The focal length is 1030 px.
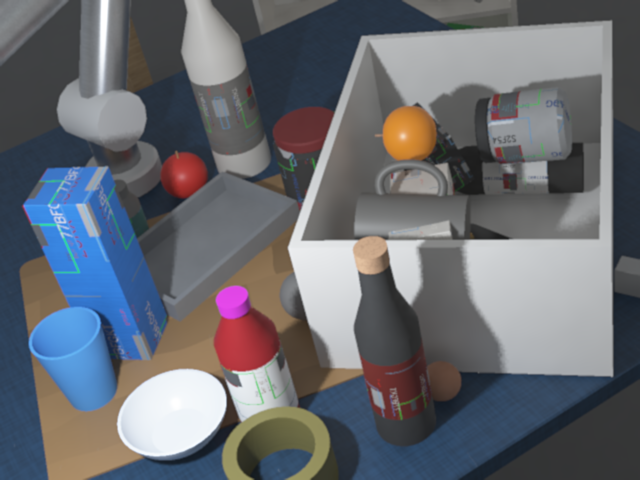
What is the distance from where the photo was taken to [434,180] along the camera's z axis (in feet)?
3.66

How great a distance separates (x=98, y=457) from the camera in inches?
41.91

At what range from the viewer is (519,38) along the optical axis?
4.044 ft

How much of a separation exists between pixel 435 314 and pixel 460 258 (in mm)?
80

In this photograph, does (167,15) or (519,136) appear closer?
(519,136)

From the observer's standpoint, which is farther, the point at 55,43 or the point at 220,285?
the point at 55,43

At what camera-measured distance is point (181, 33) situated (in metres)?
3.70

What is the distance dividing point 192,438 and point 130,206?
0.35m

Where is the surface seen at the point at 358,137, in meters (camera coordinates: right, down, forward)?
(0.046, -0.122, 1.226)

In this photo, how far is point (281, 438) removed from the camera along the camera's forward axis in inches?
40.11

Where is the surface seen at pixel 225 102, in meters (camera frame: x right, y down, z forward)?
(-0.121, -0.177, 1.326)

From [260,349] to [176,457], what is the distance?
0.15 m

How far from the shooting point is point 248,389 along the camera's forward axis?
993 millimetres

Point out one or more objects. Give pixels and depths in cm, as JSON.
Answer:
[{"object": "cup", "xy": [80, 368], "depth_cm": 106.8}, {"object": "tray", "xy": [212, 239], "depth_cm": 130.3}]

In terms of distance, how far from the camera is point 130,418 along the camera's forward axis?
1065 millimetres

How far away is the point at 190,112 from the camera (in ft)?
5.12

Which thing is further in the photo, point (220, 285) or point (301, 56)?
point (301, 56)

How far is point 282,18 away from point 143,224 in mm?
1291
